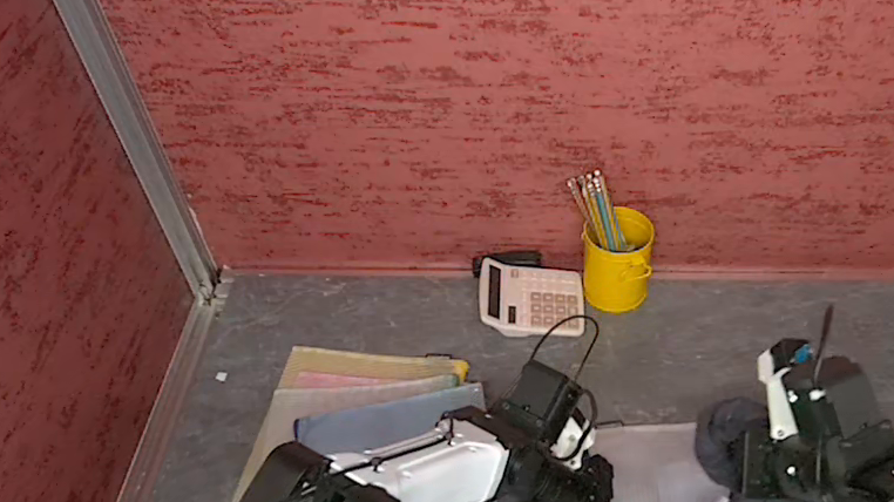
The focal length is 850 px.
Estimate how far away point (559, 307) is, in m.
1.18
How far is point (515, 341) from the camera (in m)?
1.15
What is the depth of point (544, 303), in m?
1.17
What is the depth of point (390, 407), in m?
1.08
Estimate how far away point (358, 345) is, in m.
1.15
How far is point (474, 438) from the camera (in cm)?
69.8
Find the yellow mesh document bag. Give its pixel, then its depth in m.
(329, 365), 1.133 m
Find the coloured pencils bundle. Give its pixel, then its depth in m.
(608, 230), 1.133 m
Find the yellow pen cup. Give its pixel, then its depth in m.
(616, 279), 1.147 m
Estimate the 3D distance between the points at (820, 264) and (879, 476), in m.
0.68
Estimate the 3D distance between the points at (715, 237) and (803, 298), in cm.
15.6
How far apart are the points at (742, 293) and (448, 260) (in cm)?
42.9
